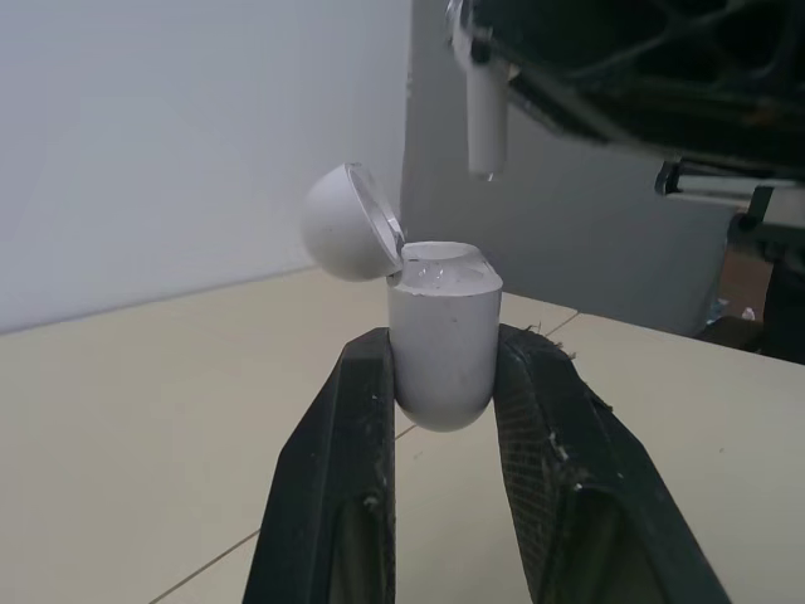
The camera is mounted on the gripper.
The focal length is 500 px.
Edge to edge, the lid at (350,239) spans 0.016 metres.
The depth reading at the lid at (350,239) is 0.080 metres.
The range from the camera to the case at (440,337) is 0.081 metres.
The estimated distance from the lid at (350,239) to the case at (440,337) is 0.022 metres.
